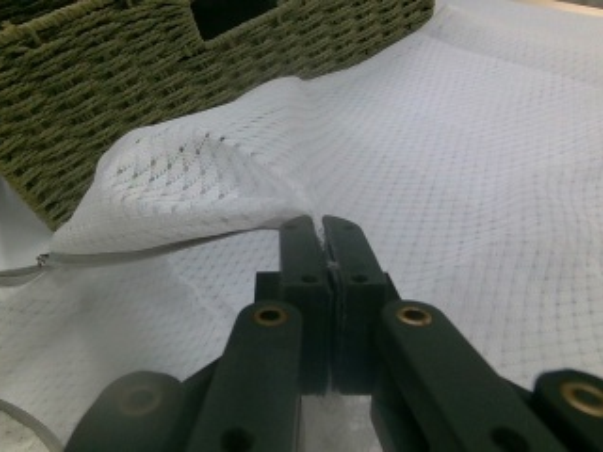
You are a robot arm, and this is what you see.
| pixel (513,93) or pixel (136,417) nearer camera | Pixel (136,417). |
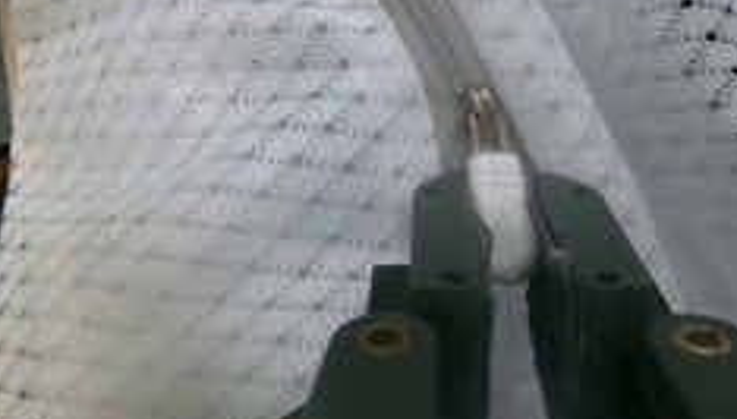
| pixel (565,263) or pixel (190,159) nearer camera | Pixel (565,263). |
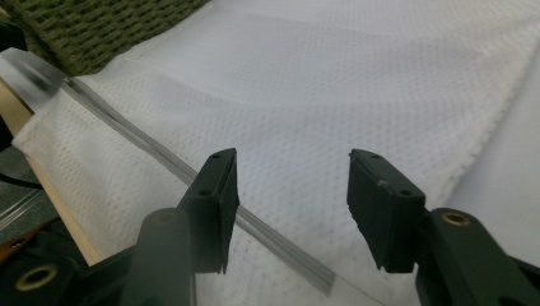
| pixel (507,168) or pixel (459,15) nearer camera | Pixel (507,168). |
